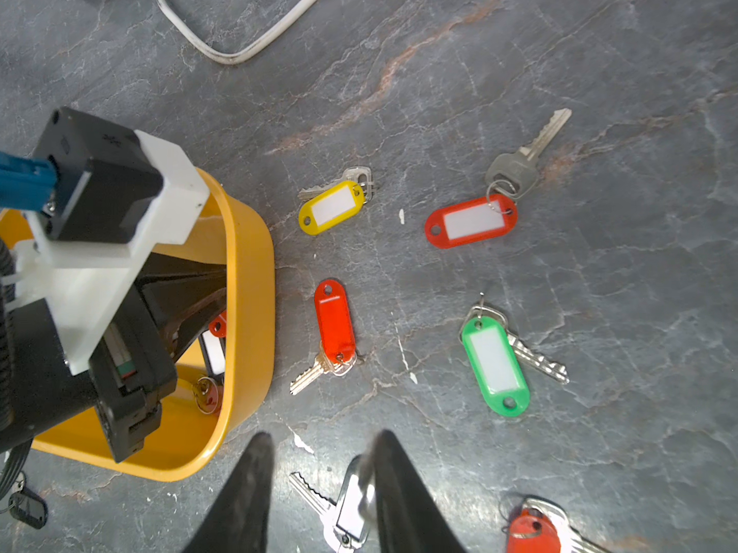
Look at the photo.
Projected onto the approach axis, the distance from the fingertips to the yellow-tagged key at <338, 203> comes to 15.3 centimetres.
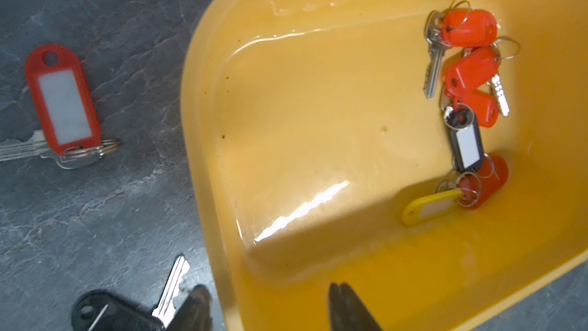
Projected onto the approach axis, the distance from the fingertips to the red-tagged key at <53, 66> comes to 6.9 centimetres.
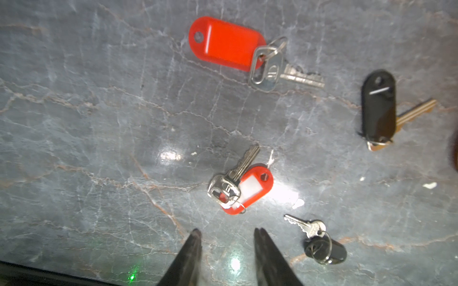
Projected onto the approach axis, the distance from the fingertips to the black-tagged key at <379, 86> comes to 5.3 centimetres.
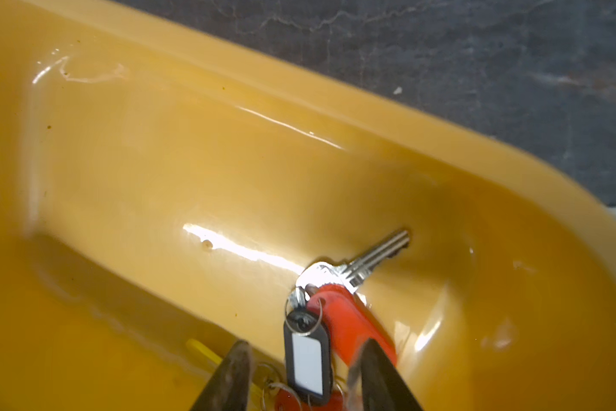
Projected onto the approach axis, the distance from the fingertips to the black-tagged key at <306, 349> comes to 2.2 centimetres.
